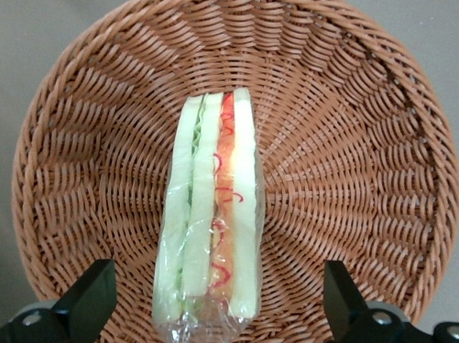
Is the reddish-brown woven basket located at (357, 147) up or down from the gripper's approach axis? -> Up.
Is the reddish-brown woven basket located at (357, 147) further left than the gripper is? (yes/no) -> No.
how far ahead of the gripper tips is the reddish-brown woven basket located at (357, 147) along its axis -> 11.2 centimetres.
